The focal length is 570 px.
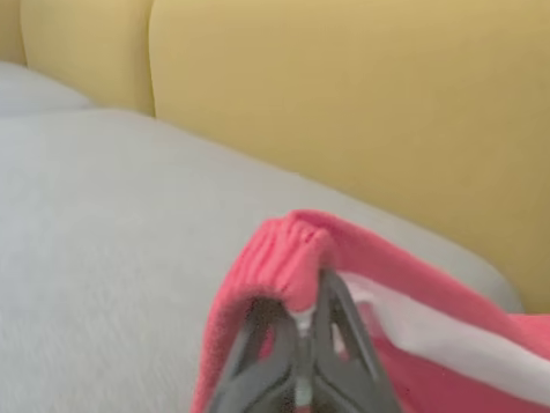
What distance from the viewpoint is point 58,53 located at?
1.90m

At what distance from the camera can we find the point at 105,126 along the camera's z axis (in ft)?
3.64

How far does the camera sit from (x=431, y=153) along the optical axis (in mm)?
708

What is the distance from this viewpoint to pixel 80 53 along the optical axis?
1719mm

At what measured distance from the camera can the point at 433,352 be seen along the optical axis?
0.458 feet

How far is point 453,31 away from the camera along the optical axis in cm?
66.1

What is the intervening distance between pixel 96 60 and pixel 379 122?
109.0 centimetres

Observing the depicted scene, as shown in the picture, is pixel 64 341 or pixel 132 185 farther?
pixel 132 185

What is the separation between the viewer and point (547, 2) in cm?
57.4

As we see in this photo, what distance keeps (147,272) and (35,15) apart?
1.85 metres

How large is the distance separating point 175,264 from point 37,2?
1.84 metres

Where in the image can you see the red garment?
(543, 381)

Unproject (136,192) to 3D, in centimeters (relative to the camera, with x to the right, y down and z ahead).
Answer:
(-16.9, -1.6, 70.5)

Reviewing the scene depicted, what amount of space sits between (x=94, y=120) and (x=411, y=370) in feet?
3.62

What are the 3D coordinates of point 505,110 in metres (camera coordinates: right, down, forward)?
(0.253, -0.105, 0.617)

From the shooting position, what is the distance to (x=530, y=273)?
2.037ft

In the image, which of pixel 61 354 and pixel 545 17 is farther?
pixel 545 17

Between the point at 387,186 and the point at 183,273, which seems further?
the point at 387,186
